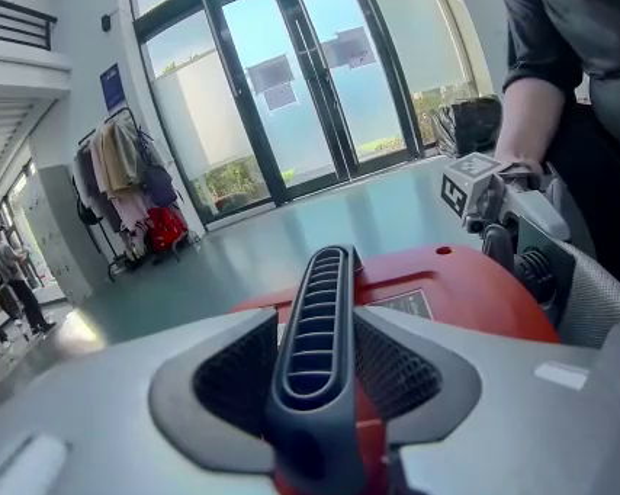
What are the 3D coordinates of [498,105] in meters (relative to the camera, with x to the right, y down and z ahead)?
(1.698, -1.180, 1.295)

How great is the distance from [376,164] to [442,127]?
747 millimetres

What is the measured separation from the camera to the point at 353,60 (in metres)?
1.570

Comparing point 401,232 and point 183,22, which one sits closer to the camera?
point 401,232

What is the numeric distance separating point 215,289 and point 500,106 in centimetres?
262.9

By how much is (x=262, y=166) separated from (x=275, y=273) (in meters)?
1.341

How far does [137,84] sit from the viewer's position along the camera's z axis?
1.425 m

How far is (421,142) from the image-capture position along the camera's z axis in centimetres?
190.5

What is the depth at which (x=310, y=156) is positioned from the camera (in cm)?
202.0

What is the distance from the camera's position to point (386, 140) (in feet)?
6.363

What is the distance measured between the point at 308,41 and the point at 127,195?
216.1 cm

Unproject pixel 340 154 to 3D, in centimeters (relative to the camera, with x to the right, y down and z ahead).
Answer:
(30.2, -91.0, 200.8)

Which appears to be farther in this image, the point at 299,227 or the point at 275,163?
the point at 275,163

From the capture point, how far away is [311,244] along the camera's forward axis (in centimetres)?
125.5

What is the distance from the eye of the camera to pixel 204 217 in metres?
2.281

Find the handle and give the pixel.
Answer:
[314, 331]

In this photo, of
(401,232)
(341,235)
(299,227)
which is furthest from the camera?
(299,227)

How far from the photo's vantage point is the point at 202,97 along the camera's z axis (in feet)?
5.685
